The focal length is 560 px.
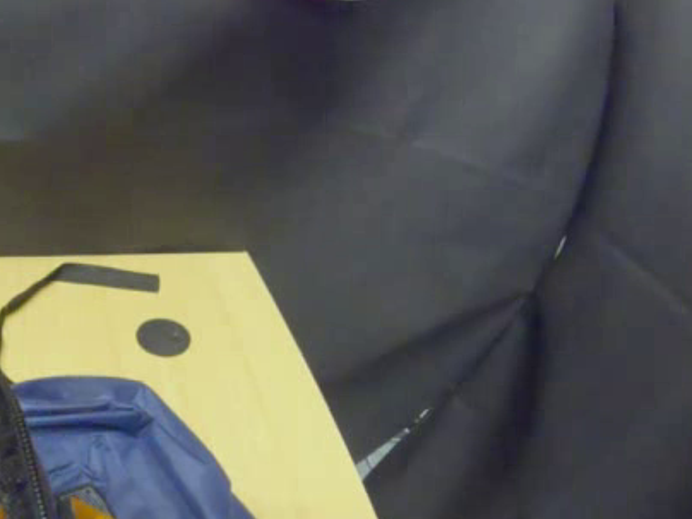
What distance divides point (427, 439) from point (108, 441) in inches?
25.09

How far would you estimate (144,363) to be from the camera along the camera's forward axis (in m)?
0.504

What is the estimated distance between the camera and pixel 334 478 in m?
0.465

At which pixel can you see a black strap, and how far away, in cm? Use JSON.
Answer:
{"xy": [120, 280], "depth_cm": 59.8}

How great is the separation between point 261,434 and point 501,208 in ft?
1.488

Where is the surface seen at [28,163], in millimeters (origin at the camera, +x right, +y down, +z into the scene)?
(-309, -118, 497)

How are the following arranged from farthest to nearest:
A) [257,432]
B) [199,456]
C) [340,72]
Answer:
[340,72] > [257,432] > [199,456]

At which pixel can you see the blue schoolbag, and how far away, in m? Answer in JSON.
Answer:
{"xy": [155, 465], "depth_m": 0.379}

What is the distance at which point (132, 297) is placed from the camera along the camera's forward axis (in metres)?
0.581

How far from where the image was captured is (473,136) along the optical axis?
26.16 inches

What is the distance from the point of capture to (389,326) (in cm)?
79.8

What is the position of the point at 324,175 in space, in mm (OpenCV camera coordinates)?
(-20, -104, 635)

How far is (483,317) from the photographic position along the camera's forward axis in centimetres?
82.9

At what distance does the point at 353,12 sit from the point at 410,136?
0.544 feet

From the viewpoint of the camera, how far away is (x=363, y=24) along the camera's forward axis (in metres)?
0.544

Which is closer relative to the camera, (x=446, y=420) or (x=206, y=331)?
(x=206, y=331)

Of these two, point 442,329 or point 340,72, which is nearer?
point 340,72

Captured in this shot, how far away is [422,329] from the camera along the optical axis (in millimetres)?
816

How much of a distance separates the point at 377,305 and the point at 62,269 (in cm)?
41.3
